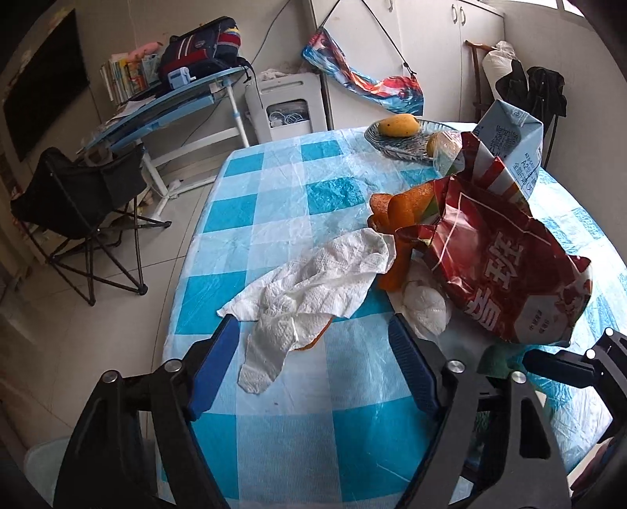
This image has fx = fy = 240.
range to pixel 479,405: 5.6 centimetres.
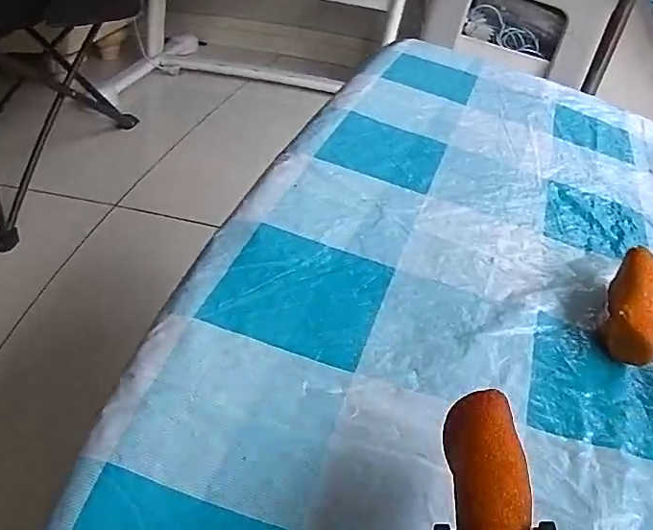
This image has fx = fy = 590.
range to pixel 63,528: 12.9 centimetres.
